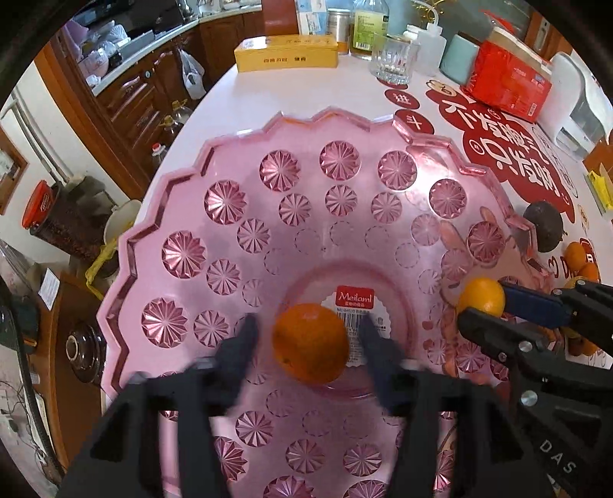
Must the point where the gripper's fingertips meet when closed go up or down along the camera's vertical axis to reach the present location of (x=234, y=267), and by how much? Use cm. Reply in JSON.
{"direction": "up", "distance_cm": 3.0}

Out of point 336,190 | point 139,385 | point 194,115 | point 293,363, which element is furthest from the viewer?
point 194,115

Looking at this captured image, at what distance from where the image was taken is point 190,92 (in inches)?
43.73

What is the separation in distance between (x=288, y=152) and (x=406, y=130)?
0.285 ft

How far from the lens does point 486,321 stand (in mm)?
88

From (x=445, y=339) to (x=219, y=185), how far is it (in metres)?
0.193

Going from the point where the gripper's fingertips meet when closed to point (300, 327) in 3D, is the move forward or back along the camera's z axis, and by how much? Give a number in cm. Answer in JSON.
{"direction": "back", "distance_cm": 2.5}

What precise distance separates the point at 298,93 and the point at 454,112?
0.250m

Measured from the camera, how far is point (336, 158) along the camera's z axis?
156 millimetres

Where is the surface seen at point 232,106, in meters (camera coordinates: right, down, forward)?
(-0.099, -0.209, 0.262)

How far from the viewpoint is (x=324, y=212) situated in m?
0.167

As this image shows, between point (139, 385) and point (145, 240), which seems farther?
point (145, 240)

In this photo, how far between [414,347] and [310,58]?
44.0 centimetres

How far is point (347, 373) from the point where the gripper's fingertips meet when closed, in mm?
49

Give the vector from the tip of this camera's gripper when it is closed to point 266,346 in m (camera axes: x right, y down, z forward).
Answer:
(-0.025, 0.021, 0.015)

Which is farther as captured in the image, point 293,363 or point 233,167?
point 233,167

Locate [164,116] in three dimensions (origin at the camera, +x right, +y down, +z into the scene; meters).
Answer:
(-0.811, -0.829, 0.993)

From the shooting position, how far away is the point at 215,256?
14.2 centimetres

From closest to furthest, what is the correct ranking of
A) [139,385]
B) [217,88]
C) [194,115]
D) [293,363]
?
[139,385], [293,363], [194,115], [217,88]

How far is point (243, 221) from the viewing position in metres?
0.151

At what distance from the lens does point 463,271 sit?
5.55 inches

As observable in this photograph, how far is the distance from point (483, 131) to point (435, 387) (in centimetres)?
40.1

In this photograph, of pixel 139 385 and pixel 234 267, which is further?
pixel 234 267

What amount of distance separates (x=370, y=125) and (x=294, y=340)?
148 mm

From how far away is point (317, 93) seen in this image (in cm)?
26.9

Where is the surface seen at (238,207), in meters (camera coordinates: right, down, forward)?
(-0.044, -0.035, 0.149)

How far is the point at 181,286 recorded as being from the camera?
0.126m
